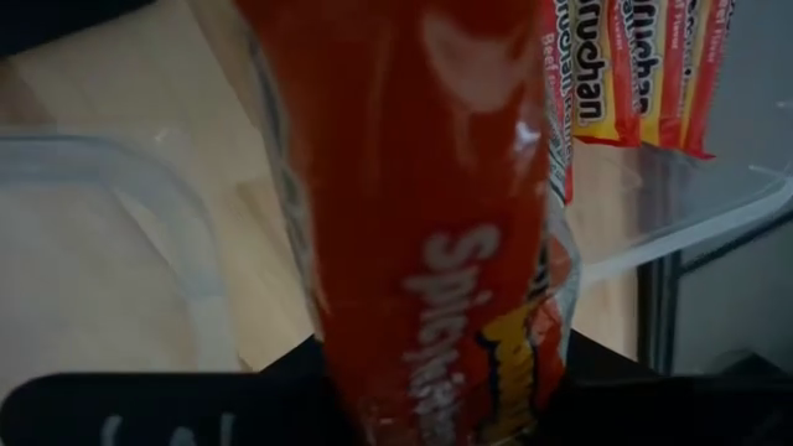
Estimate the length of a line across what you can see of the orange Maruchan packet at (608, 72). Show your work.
Real size ≈ 2.9 cm
Edges: (574, 73), (633, 72)
Size in the image = √((633 - 574)² + (73 - 72)²) = 59 px
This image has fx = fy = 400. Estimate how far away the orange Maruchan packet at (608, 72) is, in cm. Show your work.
Depth = focal length · real size / size in the image = 400 · 2.9 / 59 = 19.7 cm
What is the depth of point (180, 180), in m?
0.260
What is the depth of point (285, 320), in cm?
33.1
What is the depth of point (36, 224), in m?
0.247
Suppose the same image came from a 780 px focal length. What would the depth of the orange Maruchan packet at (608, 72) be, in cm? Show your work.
Depth = focal length · real size / size in the image = 780 · 2.9 / 59 = 38.3 cm
